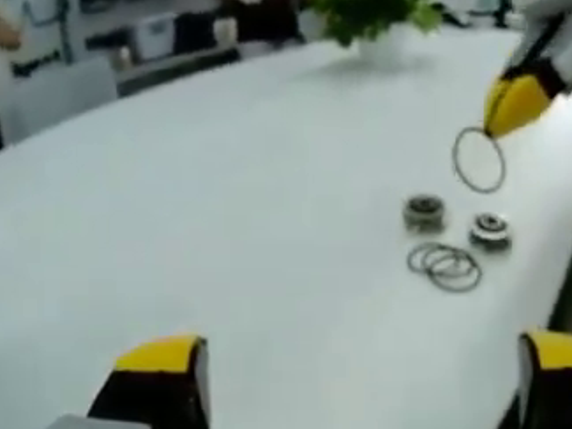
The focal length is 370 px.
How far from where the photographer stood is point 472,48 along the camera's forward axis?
1128 mm

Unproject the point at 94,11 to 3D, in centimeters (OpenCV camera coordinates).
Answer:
(-140.6, -131.7, 208.6)

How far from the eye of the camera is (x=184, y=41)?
2238mm

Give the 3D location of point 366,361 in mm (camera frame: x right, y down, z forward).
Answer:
(51, 101, 238)

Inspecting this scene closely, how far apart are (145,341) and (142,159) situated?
0.397 metres

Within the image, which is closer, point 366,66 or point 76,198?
point 76,198

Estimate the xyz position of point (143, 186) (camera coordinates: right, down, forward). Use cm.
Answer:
(-20.7, -3.5, 51.6)

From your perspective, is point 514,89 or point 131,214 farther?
point 131,214

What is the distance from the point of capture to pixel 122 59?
6.451 ft

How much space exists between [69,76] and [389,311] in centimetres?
123.8

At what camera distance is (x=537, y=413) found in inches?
2.50

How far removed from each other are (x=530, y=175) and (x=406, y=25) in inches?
26.34

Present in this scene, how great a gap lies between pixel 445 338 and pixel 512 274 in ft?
0.295

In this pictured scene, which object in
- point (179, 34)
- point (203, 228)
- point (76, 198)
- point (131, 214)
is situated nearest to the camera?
point (203, 228)

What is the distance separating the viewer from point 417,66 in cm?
93.7

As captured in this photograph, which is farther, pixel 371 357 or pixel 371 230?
pixel 371 230

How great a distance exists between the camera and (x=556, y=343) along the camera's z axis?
0.274 feet

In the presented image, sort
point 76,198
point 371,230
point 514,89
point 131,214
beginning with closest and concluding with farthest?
point 514,89
point 371,230
point 131,214
point 76,198

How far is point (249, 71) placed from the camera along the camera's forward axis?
111.5cm

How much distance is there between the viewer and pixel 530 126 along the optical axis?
50.4 cm

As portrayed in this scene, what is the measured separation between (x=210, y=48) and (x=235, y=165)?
2053 millimetres

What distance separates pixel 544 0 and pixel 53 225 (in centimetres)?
61.0

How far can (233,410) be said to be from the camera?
220mm
